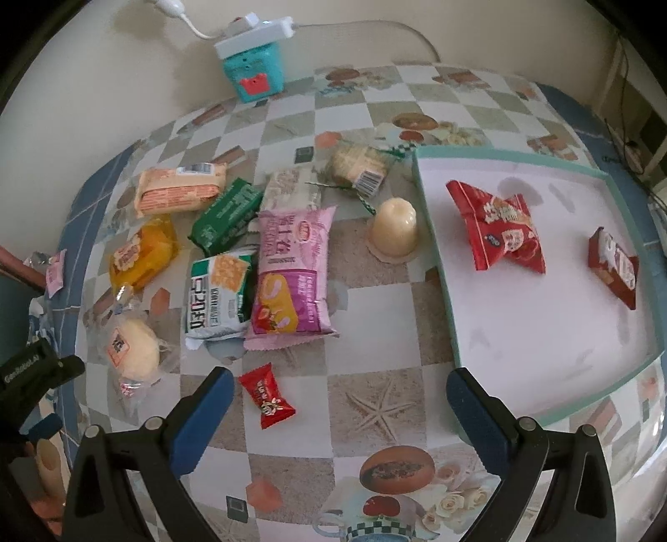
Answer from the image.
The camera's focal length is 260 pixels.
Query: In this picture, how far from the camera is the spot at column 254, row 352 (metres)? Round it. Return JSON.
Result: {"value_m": 0.19}
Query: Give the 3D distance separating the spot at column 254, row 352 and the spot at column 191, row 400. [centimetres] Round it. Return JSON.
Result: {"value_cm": 12}
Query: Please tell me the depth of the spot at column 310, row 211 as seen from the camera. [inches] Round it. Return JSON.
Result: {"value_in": 7}
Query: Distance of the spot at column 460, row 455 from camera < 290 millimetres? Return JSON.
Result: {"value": true}
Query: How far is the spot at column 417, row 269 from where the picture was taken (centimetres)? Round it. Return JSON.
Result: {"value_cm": 19}
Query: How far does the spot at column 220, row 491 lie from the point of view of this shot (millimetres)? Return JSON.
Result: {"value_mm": 154}
